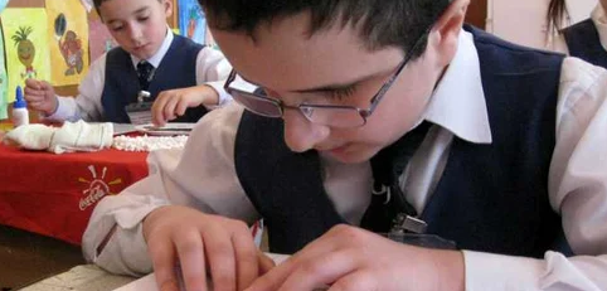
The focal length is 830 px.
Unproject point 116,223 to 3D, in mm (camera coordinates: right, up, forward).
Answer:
(-187, -78, 826)

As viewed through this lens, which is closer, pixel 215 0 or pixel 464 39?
pixel 215 0

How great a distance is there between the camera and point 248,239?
68 cm

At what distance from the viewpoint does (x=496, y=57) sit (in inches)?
30.5

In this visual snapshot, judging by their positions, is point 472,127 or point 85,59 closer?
point 472,127

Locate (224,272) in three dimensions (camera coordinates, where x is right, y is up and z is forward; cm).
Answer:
(-6, -10, 64)

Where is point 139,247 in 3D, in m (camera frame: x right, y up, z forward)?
(-0.15, -0.10, 0.78)

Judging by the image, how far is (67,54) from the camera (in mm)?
2475

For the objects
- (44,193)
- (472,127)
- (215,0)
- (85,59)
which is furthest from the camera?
(85,59)

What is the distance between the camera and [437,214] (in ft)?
2.50

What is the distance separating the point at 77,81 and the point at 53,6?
0.78 feet

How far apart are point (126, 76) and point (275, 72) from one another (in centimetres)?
170

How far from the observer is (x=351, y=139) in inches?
26.9

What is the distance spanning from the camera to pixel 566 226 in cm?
71

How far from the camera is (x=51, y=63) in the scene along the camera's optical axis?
240 centimetres

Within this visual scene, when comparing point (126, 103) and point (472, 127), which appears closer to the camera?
point (472, 127)

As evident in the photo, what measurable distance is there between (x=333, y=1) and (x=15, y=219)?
1064mm

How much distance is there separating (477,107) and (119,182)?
815mm

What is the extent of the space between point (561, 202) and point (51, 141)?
1046 millimetres

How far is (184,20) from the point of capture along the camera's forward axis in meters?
3.18

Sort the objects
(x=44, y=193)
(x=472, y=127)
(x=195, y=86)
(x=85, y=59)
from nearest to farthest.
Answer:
(x=472, y=127)
(x=44, y=193)
(x=195, y=86)
(x=85, y=59)

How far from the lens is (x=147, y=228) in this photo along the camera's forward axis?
2.52ft

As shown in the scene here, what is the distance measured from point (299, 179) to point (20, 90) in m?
1.45
